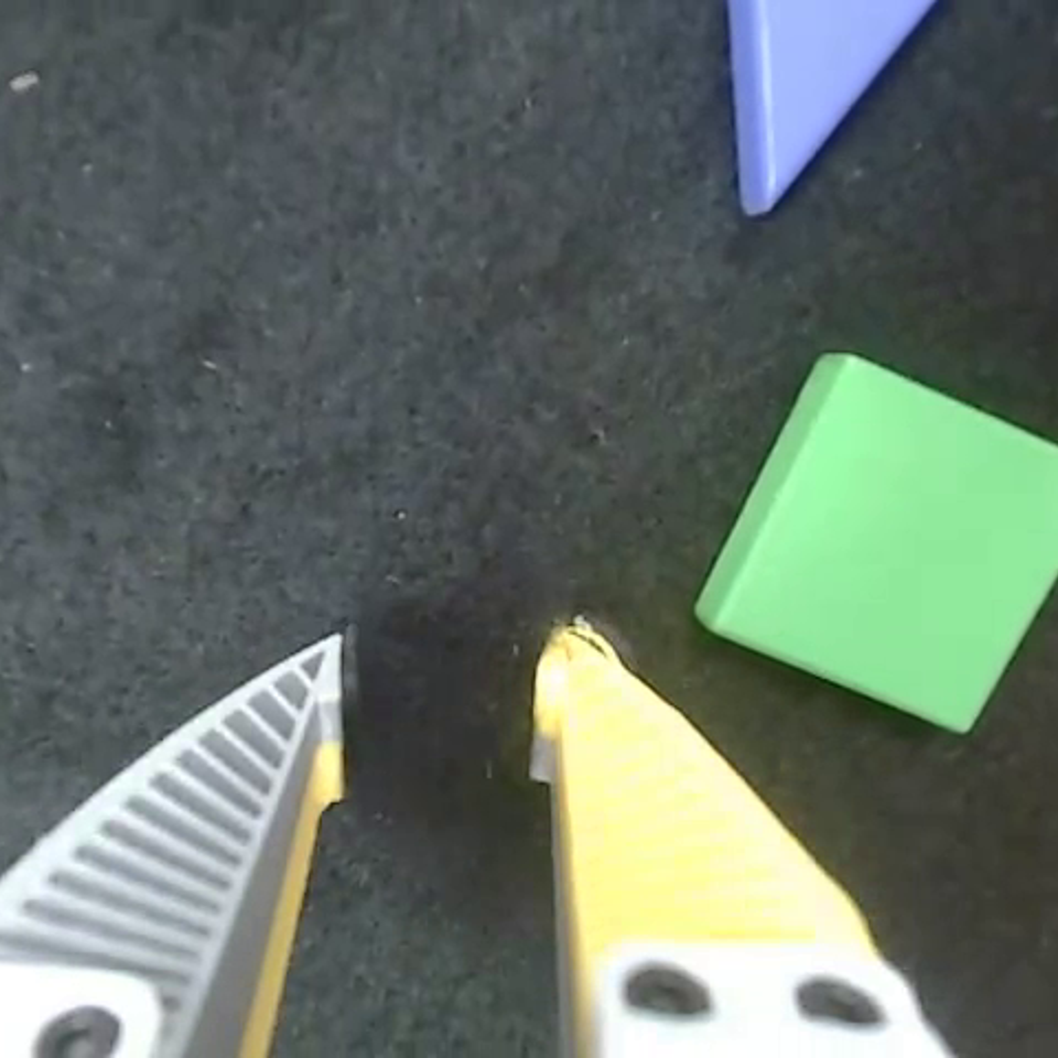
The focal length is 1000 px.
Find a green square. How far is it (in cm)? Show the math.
Position in the image: (902, 541)
Endpoints: (757, 481), (1039, 608)
Size in pixels = √((1039 − 757)² + (608 − 481)²) = 309 px
True size ≈ 3.9 cm
Depth = focal length × true size ÷ size in pixels = 1000 × 3.9 ÷ 309 = 12.6 cm
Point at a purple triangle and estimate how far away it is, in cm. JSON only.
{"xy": [814, 76], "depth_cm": 11.9}
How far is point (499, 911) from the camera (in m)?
0.151
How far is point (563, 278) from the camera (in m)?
0.131
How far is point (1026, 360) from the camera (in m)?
0.130
